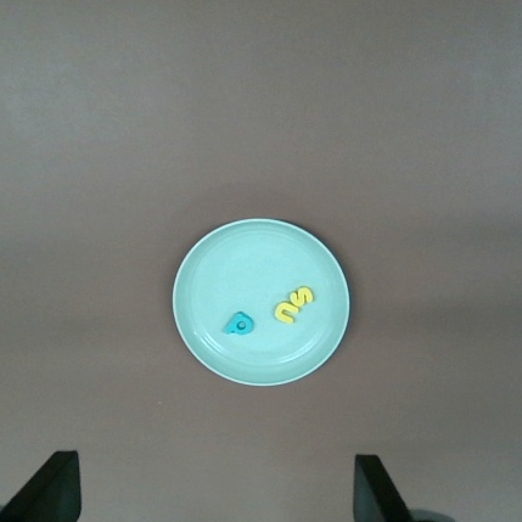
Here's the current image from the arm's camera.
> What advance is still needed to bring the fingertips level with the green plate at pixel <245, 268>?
0.385 m
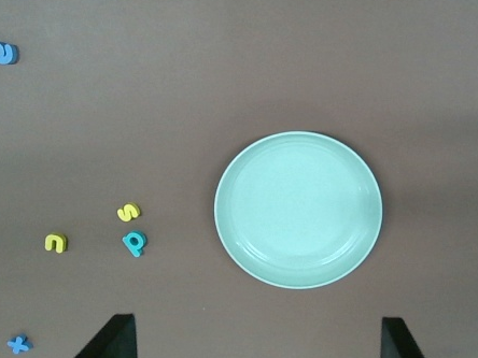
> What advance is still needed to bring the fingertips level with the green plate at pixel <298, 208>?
0.350 m
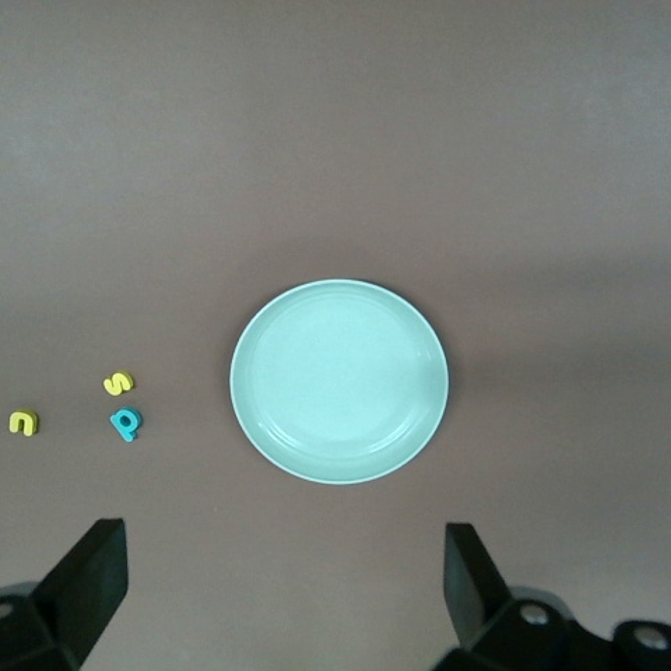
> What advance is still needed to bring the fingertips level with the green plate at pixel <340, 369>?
0.348 m
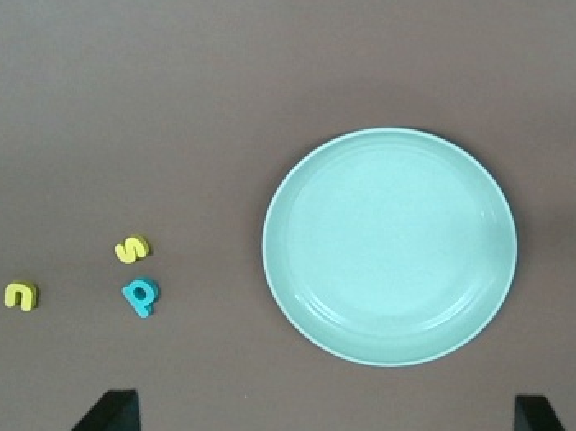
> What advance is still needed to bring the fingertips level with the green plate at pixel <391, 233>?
0.350 m
